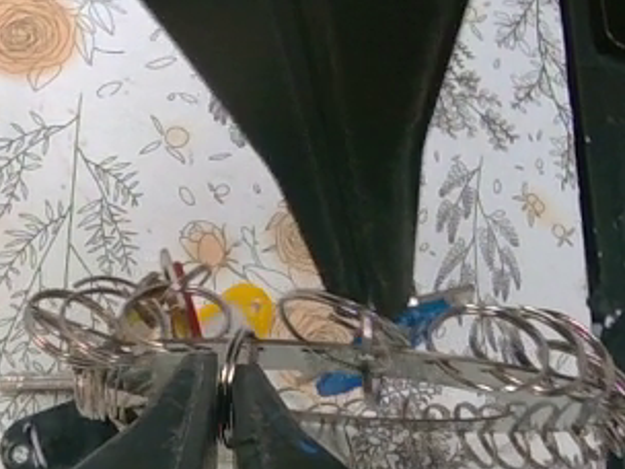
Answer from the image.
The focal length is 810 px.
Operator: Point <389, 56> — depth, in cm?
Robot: About 9.6 cm.
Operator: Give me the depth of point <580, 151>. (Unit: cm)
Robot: Roughly 36.2 cm.
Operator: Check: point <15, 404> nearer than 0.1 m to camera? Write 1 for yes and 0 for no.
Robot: 0
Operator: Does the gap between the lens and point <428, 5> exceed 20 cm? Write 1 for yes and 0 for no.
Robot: 0
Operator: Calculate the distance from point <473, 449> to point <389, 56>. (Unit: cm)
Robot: About 22.4 cm apart.
